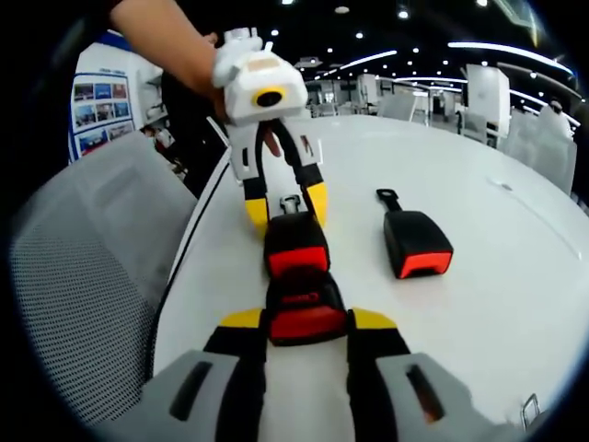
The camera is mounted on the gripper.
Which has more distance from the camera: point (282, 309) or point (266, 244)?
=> Point (266, 244).
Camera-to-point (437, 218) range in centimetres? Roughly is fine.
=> Approximately 20 cm.
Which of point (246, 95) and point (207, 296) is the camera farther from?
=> Point (207, 296).
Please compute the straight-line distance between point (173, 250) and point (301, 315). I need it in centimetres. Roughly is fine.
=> Approximately 22 cm.
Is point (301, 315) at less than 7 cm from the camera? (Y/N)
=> N.
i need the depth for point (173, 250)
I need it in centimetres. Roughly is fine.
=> Approximately 23 cm.
